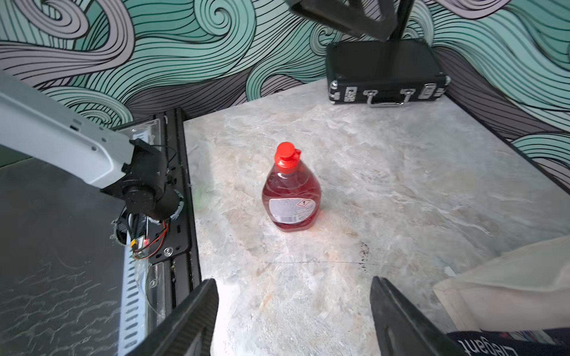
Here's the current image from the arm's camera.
| gripper approach offset of the red-capped dish soap bottle | 16 centimetres. |
